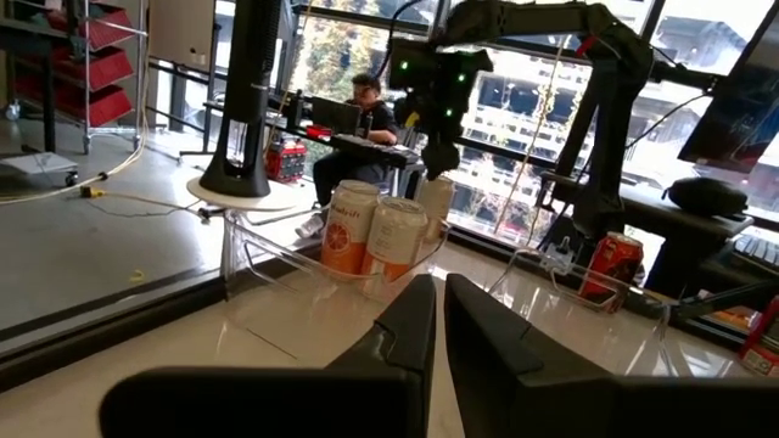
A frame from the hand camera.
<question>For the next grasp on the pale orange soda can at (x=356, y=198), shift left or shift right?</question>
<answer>Left, I think.</answer>
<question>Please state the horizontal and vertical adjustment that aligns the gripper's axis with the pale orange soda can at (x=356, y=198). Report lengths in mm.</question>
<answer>Move 55 mm left and 77 mm down.</answer>
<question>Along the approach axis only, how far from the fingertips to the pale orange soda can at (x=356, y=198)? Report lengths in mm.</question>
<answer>That'd be 351 mm.</answer>
